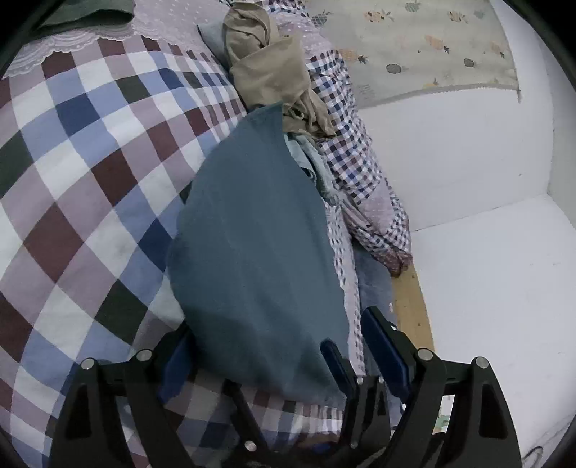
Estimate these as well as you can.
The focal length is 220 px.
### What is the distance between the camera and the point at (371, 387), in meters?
The depth is 0.164 meters.

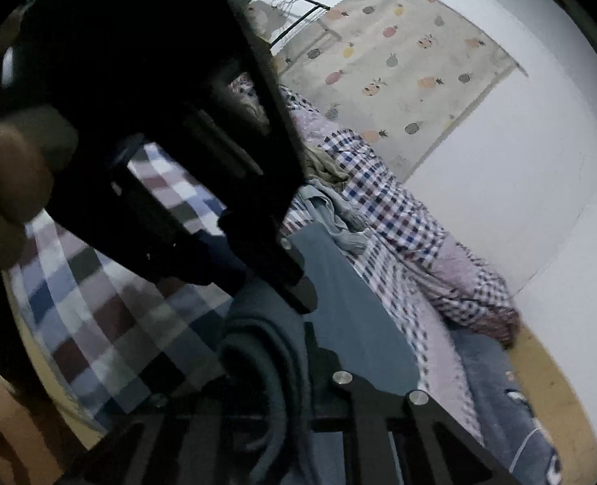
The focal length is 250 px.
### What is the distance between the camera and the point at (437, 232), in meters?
The depth is 0.937 meters.

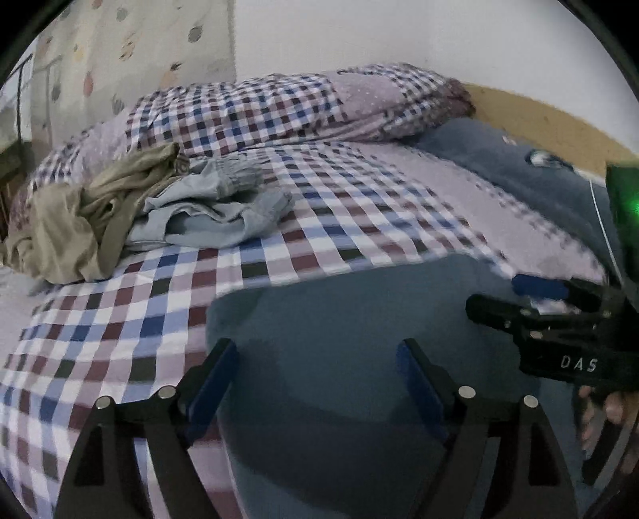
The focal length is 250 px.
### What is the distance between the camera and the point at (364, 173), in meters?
The depth is 0.471 meters.

